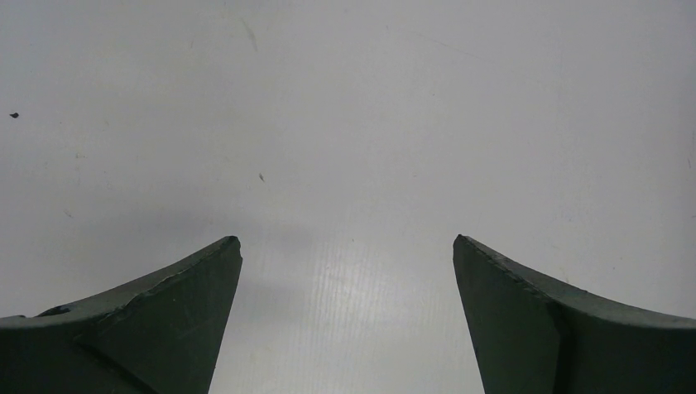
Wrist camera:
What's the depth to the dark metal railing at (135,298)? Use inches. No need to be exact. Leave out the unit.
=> not in frame
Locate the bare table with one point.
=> (344,98)
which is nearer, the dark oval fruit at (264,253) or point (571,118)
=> no dark oval fruit visible
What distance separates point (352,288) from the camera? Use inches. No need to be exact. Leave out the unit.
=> 11
